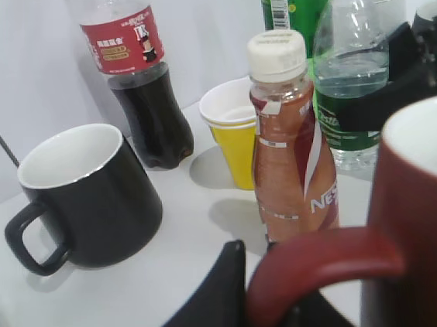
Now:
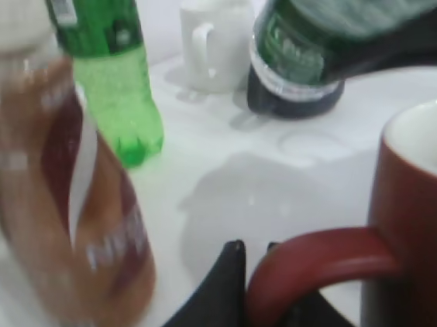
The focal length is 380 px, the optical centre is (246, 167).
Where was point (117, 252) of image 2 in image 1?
[326, 205]
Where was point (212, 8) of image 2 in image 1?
out of view
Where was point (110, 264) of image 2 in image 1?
[321, 212]
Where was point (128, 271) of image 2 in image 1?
[329, 218]
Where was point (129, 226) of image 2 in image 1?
[333, 188]
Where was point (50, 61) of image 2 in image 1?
[307, 82]
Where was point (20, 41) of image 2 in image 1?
[295, 72]
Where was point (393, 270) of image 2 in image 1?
on the gripper
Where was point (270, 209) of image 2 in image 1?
hidden
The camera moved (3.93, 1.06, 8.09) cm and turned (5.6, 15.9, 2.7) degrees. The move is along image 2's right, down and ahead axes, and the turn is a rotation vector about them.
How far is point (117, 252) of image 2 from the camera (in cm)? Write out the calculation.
Match in image 1: (326, 205)
Lens distortion: small
Corrected for the turn = (326, 205) rotated by (-5.6, -15.9, -2.7) degrees = (222, 241)
Parallax in x = 222 − 117 = 105 px
Pixels from centre = 222 − 246 = -24 px
Depth = (focal length × move right − pixels from centre × move ahead) ÷ parallax = (380 × 3.93 − (-24) × 8.09) ÷ 105 = (1493.4 − (-194.16)) ÷ 105 = 1687.56 ÷ 105 = 16.1 cm
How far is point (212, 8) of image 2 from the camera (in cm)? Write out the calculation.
Match in image 1: out of view, so can't triangulate
Estimated depth ≈ 42.6 cm
